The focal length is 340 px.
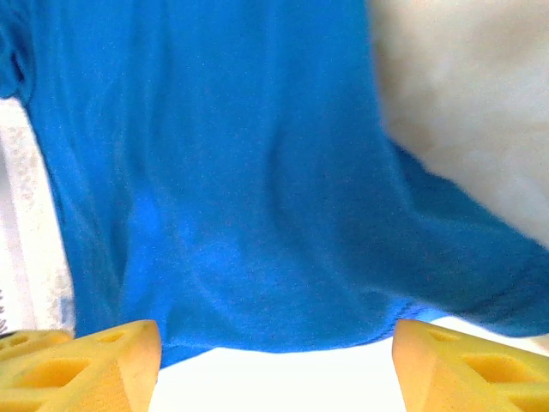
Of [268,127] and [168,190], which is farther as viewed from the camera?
[168,190]

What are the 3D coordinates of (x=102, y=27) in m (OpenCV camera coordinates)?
(-0.144, -0.152, 0.278)

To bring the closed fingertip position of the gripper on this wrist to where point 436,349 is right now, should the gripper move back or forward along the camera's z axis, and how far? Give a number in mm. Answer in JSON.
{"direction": "back", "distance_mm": 21}

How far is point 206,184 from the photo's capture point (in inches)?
7.57

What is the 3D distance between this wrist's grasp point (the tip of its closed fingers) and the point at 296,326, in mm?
61

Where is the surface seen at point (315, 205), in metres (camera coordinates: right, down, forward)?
(0.016, -0.002, 0.137)

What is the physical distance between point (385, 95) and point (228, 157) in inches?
3.39

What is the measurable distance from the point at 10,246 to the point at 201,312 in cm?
70.0

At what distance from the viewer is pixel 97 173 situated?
1.020ft

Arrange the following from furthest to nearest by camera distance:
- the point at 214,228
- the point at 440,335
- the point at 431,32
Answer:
the point at 214,228 → the point at 431,32 → the point at 440,335

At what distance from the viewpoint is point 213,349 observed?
213mm

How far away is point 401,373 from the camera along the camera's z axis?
0.292 ft

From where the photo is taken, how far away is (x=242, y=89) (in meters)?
0.165

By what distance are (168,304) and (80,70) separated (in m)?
0.245

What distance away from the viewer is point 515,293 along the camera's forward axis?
0.311 feet

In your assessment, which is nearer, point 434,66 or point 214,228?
point 434,66

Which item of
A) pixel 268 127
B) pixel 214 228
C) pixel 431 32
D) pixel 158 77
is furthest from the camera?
pixel 158 77

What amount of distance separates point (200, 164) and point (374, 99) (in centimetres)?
11.1

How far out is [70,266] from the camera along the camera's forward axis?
0.397 metres

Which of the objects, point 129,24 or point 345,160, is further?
point 129,24

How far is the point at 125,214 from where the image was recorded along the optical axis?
274 mm

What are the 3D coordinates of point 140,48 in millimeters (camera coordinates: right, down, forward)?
(-91, -109, 227)

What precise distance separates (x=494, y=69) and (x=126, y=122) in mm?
229

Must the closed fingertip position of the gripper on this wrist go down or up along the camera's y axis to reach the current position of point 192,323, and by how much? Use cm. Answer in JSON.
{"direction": "down", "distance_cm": 3.7}

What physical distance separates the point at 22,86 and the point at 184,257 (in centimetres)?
44.0

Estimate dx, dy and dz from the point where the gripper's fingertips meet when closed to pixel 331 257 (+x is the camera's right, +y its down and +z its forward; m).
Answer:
(0.021, -0.017, 0.038)

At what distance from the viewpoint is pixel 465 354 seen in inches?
2.76
